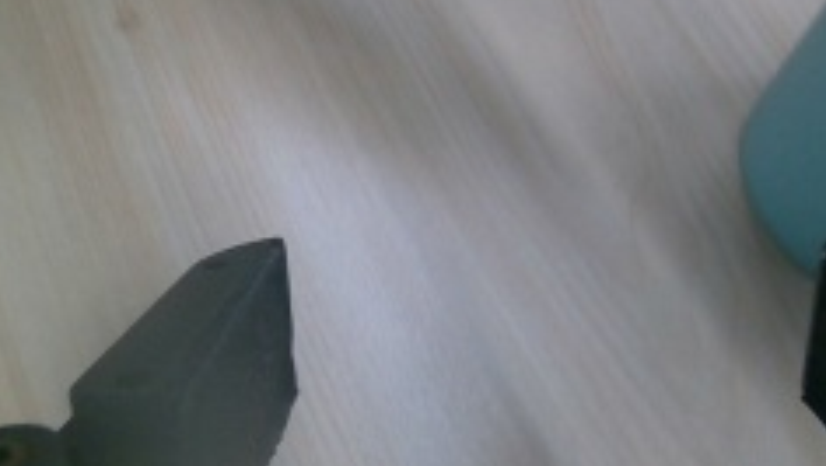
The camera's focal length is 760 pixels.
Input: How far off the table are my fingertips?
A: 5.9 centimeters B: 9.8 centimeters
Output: A
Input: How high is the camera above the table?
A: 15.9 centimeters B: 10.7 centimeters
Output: A
